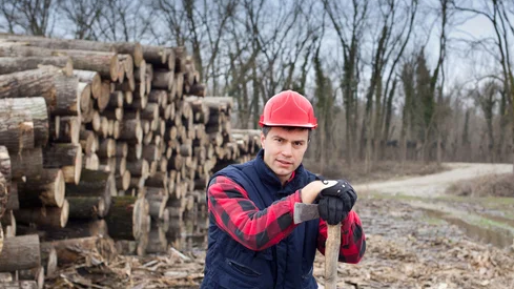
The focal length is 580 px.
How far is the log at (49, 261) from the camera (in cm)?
648.0
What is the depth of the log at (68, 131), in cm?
670.3
